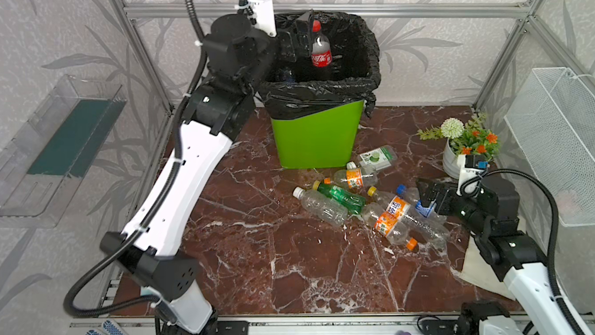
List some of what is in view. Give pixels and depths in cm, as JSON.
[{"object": "long clear bottle white cap", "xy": [316, 202], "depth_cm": 92.1}, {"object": "green sprite bottle yellow cap", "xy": [354, 202], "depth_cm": 91.6}, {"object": "clear bottle blue cap", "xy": [412, 212], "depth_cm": 91.5}, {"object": "green plastic trash bin", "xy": [324, 137], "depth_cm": 94.5}, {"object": "white pot artificial flowers", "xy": [471, 138], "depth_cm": 95.8}, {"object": "white wire mesh basket", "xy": [575, 170], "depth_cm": 80.7}]
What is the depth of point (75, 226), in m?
0.801
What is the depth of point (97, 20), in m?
0.885
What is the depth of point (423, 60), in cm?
114.8
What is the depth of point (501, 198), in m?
0.575
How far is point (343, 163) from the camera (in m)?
1.052
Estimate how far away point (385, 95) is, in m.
1.257
